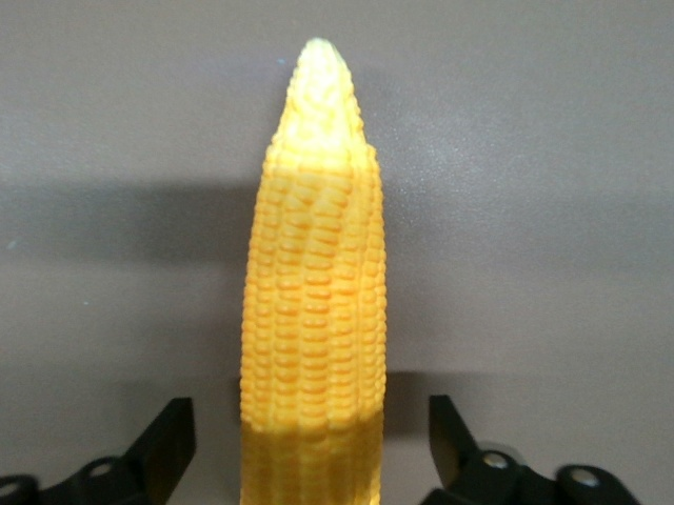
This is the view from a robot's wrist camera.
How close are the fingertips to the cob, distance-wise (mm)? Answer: About 65 mm.
